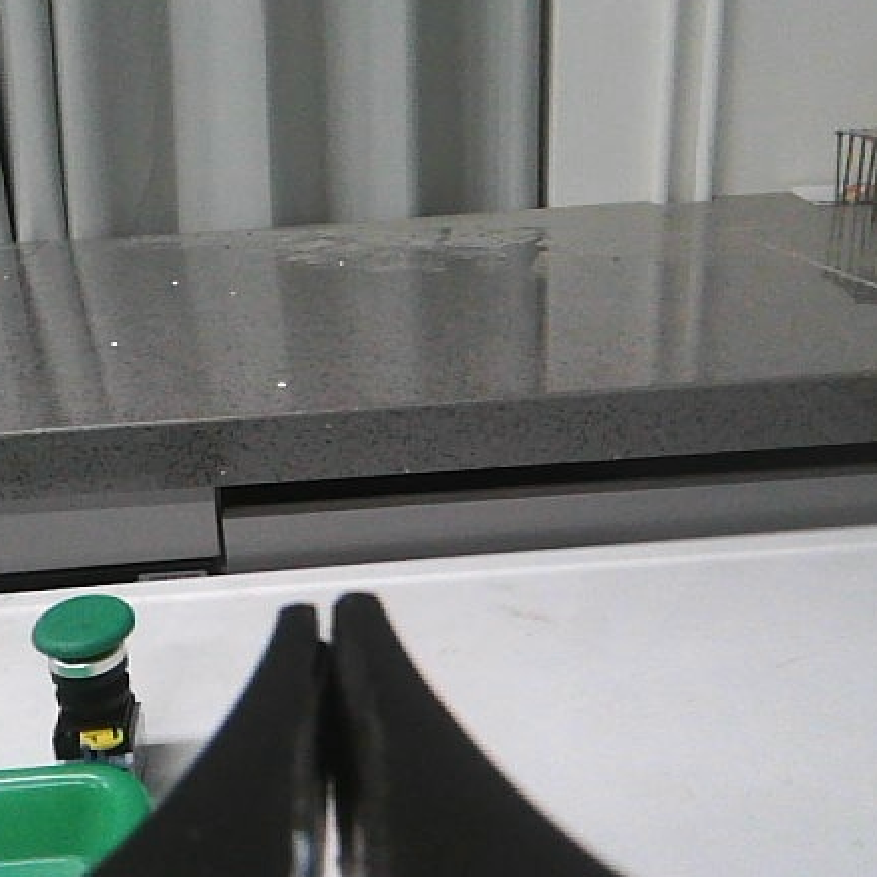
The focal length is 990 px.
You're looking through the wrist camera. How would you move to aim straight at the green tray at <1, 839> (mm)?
Left 123 mm; down 212 mm
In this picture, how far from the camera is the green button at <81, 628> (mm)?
About 380 mm
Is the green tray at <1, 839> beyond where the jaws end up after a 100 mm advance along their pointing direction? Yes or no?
Yes
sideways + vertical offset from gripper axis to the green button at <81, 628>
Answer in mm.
Left 96 mm; down 143 mm
